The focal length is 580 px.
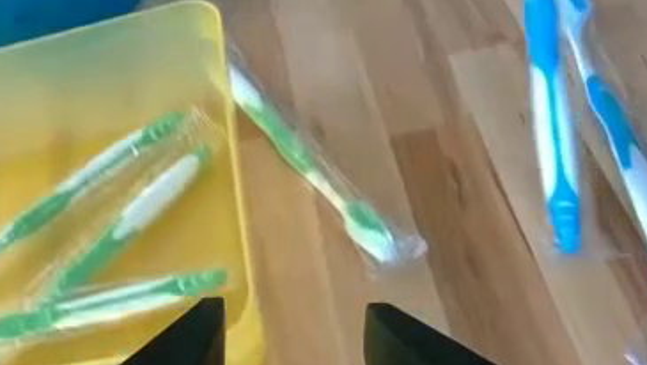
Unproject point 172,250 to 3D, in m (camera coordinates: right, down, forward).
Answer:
(-0.076, 0.034, 0.280)

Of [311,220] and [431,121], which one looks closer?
[311,220]

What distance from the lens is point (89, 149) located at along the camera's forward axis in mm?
327

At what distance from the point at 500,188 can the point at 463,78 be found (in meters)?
0.076

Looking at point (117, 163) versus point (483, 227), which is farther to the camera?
point (117, 163)

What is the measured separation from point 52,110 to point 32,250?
85 millimetres

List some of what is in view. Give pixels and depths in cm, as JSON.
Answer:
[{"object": "green toothbrush", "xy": [323, 188], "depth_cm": 28.7}, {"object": "yellow bin", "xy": [11, 66], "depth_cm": 29.2}]

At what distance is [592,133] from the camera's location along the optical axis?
29.5cm

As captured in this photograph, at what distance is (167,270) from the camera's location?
0.273m

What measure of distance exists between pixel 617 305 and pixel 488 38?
169 millimetres

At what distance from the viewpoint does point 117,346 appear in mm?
250

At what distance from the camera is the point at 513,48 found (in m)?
0.338

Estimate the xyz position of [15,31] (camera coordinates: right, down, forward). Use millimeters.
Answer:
(-190, -94, 340)

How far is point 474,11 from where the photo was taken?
14.23 inches

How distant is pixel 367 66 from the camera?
344mm

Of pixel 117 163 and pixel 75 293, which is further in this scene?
pixel 117 163

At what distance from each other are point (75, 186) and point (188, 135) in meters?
0.068

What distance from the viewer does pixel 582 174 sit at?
0.922 feet
